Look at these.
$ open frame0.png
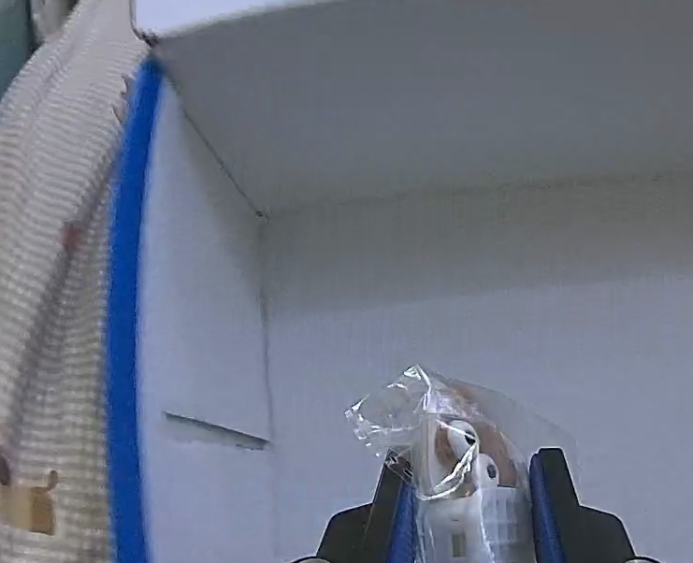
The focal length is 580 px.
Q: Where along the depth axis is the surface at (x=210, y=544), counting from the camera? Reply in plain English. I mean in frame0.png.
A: Close to 0.165 metres.
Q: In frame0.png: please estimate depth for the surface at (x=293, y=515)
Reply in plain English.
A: About 0.229 metres.
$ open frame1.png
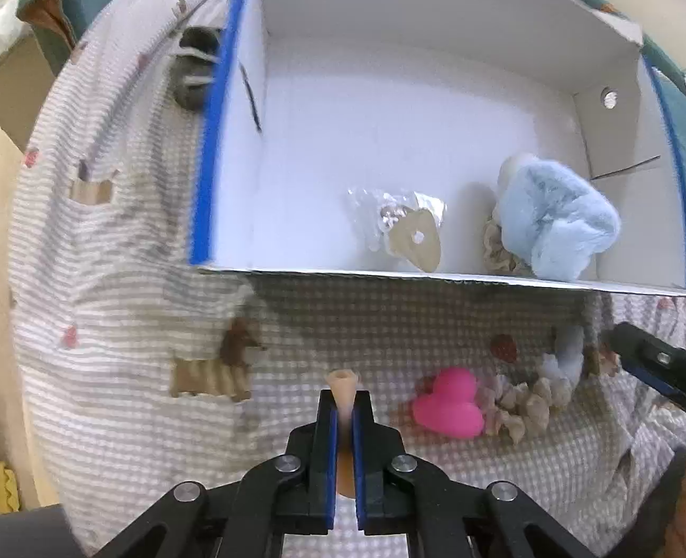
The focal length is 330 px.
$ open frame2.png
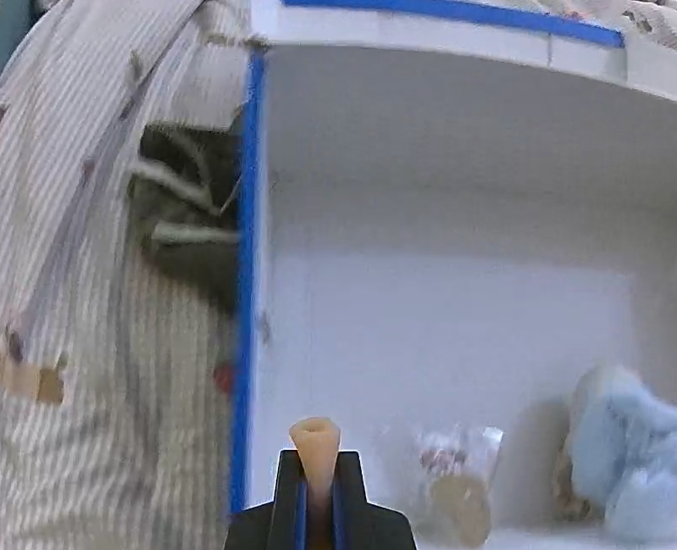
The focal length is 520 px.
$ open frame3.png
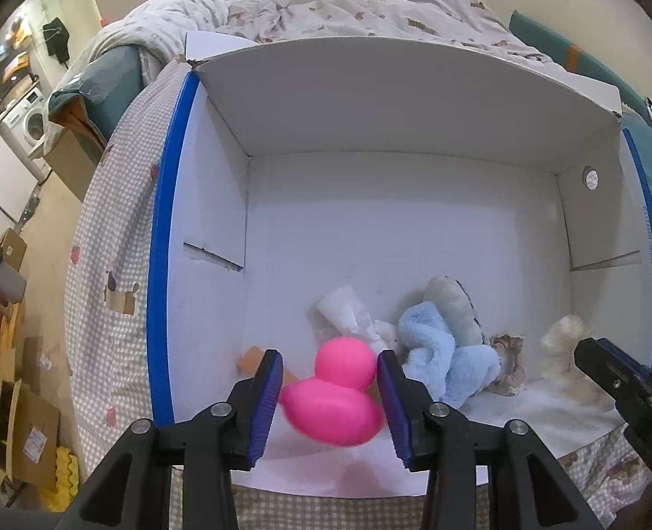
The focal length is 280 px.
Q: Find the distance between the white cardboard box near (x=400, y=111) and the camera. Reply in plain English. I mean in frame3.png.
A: Roughly 0.179 metres.
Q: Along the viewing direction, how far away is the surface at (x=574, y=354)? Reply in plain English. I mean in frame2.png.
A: Roughly 0.309 metres.
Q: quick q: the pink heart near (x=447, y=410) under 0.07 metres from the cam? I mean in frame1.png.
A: No
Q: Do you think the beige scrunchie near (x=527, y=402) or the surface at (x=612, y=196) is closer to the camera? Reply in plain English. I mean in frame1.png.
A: The beige scrunchie near (x=527, y=402), I think.
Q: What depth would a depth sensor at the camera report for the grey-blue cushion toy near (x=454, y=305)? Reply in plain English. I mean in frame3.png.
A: Close to 0.169 metres.
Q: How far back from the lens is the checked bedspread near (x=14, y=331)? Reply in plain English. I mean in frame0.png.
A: The depth is 0.304 metres.
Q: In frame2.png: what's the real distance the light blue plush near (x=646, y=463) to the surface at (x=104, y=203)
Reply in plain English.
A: Around 0.396 metres, point to point.
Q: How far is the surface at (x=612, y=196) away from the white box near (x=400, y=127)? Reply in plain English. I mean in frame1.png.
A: It comes to 0.220 metres.
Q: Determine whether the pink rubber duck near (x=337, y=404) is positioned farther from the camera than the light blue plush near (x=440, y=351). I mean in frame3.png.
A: No
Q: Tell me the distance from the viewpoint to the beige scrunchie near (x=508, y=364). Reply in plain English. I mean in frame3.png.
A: That's 0.190 metres.
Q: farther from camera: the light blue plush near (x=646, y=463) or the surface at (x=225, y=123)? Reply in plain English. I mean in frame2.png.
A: That would be the surface at (x=225, y=123).
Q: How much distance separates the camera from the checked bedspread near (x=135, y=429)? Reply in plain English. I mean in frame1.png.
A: It's about 0.163 metres away.
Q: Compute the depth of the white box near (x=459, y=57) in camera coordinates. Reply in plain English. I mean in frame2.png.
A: That's 0.224 metres.
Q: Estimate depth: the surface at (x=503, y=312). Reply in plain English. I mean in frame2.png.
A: The depth is 0.315 metres.
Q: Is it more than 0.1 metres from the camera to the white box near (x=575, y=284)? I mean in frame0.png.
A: Yes
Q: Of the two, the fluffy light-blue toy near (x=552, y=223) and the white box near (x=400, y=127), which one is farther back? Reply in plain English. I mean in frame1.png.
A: The white box, it's more distant.
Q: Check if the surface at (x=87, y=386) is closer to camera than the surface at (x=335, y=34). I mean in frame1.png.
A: Yes
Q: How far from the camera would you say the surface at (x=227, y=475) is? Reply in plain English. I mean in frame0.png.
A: About 0.191 metres.
